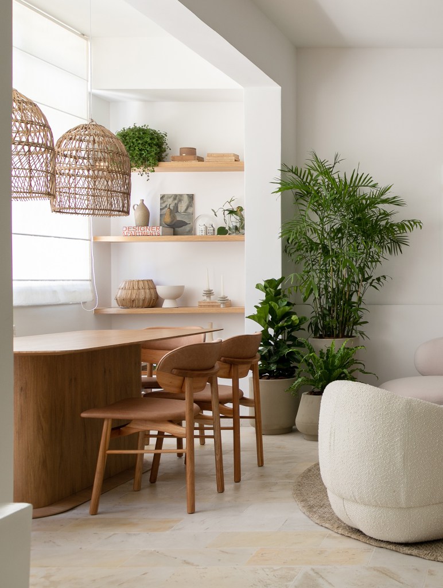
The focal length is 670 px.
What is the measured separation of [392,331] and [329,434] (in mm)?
3255

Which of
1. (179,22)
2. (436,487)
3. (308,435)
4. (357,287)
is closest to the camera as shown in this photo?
(436,487)

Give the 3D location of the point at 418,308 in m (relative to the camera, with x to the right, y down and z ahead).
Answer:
(1.72, 0.12, 5.89)

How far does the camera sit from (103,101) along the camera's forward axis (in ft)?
20.7

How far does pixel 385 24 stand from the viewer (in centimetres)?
539

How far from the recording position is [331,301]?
5.46 metres

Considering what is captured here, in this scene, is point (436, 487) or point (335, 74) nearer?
point (436, 487)

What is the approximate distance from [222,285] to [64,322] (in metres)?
1.47

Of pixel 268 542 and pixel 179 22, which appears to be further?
pixel 179 22

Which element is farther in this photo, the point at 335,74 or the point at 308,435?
the point at 335,74

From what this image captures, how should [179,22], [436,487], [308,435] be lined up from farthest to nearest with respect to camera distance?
1. [308,435]
2. [179,22]
3. [436,487]

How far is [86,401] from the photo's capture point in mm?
3682

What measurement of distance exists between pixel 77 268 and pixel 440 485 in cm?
401

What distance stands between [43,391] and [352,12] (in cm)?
373

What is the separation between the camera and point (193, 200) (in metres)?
6.29

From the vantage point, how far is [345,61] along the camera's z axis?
6.00 m

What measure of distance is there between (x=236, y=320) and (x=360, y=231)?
1535mm

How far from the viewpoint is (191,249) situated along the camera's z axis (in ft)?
20.8

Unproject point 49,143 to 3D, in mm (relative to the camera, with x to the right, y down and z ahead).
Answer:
(-986, -862, 3855)

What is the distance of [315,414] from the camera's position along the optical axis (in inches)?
191

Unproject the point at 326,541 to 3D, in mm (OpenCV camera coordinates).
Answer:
(442, 1036, 2826)

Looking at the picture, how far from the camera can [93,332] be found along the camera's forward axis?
14.8 ft

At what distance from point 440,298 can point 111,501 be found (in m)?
3.64
